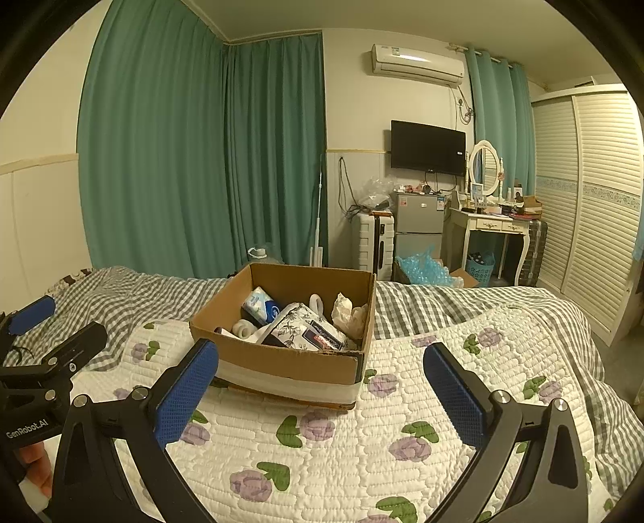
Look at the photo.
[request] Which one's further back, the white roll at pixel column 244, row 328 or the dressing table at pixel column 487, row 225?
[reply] That would be the dressing table.
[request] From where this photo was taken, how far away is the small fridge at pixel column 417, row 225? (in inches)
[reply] The depth is 66.9 in.
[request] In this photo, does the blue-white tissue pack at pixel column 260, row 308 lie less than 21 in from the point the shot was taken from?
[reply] Yes.
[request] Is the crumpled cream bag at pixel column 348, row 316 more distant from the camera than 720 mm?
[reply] No.
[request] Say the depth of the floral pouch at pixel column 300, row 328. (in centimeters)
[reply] Around 28.1 cm.
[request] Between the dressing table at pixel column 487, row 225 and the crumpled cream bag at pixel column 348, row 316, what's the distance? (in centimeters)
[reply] That's roughly 182.3 cm.
